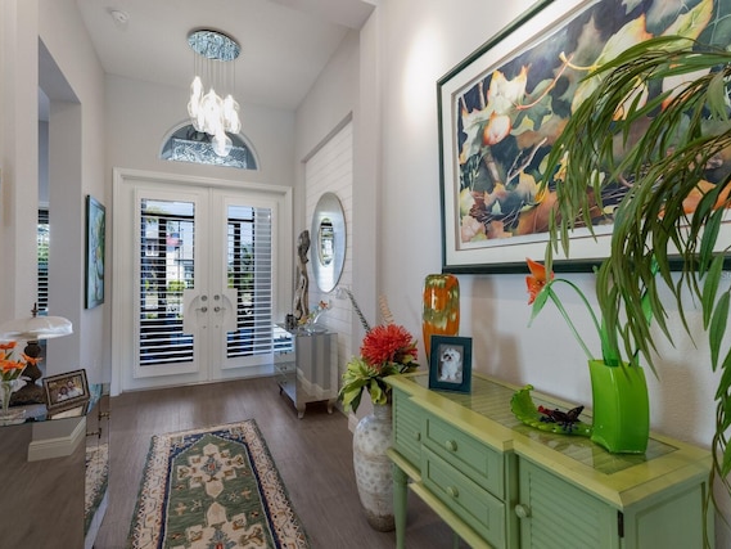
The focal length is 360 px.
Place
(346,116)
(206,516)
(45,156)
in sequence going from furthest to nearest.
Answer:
(45,156)
(346,116)
(206,516)

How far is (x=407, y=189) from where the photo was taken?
7.30 feet

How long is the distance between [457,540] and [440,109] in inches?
79.1

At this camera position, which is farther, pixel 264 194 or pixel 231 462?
pixel 264 194

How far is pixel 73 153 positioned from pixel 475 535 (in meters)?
3.81

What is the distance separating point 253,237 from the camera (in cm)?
455

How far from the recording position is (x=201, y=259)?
4.25 m

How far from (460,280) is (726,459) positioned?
138cm

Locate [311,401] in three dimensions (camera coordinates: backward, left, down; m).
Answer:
(-3.38, 0.51, 1.19)

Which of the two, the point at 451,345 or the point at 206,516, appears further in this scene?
the point at 206,516

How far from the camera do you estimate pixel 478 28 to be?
172cm

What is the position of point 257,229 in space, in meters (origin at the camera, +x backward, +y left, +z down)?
(-4.57, 1.37, -0.57)

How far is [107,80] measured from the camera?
3.85 meters

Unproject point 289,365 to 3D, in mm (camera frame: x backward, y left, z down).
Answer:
(-3651, 769, 920)

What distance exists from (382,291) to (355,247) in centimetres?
49

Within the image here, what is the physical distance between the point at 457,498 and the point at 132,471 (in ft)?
7.30

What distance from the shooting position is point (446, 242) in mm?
1863

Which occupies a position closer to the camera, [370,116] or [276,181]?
[370,116]

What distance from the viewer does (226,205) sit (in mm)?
4388

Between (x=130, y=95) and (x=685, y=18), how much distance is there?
4711mm

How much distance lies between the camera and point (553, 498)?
92cm

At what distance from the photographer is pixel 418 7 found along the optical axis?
2151 millimetres

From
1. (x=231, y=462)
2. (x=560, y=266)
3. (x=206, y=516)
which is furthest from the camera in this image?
(x=231, y=462)
